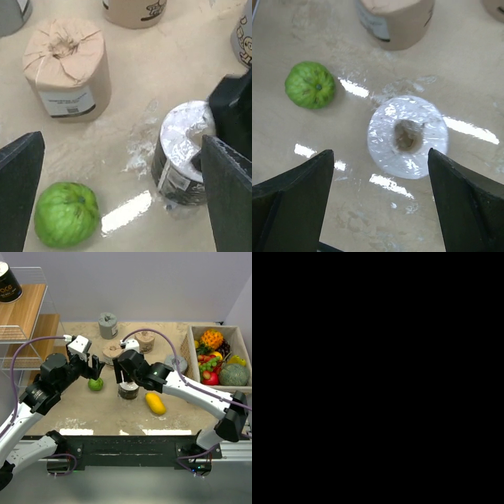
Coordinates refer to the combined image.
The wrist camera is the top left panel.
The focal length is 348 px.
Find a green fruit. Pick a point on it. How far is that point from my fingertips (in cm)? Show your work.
Where the fingertips would meet: at (120, 141), depth ≈ 14.8 cm
Green fruit: at (65, 213), depth ≈ 36.7 cm
Ahead = object depth − fingertip depth = 36.7 − 14.8 = 21.9 cm
Right of the fingertips ≈ -7.1 cm
Down from the fingertips ≈ 11.3 cm
Straight-line distance = √(ahead² + right² + down²) = √(21.9² + (-7.1)² + 11.3²) = 25.6 cm
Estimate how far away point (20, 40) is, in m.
0.564
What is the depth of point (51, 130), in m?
0.488
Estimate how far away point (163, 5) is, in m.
0.568
